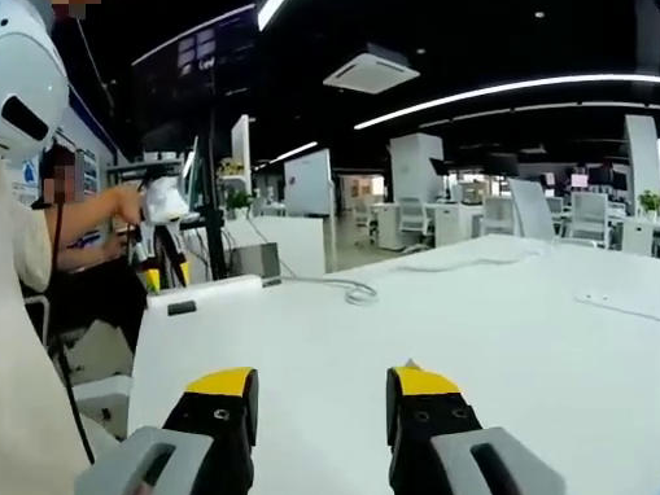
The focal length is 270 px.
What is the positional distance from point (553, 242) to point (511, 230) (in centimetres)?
254.1

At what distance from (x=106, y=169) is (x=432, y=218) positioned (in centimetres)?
535.2

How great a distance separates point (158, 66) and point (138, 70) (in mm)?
133

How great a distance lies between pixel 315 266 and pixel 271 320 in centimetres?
180.5

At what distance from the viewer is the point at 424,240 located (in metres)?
3.95

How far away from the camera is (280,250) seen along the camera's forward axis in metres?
2.00

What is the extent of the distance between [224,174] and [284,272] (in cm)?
187.6

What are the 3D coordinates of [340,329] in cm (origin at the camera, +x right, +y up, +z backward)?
(1.3, -10.2, -32.7)

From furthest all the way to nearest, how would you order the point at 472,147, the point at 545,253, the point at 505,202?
the point at 472,147, the point at 505,202, the point at 545,253

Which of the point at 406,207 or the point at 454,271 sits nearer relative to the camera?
the point at 454,271

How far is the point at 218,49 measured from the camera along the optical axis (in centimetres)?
67.0

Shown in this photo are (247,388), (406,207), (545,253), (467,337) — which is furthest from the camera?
(406,207)

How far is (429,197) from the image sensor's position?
16.619ft

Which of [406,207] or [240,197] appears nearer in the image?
[240,197]

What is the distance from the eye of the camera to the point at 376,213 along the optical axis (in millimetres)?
4595

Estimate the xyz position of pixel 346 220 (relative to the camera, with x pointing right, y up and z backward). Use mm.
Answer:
(317, 500, -5121)

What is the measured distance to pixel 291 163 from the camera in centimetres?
292.9

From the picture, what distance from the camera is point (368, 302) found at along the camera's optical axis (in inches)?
16.17

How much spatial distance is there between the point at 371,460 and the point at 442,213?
3699 millimetres

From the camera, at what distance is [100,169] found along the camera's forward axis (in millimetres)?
3046

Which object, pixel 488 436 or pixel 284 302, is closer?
pixel 488 436

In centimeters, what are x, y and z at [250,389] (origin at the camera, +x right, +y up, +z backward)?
(-2.9, -5.2, -8.8)

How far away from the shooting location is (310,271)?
2.15 meters
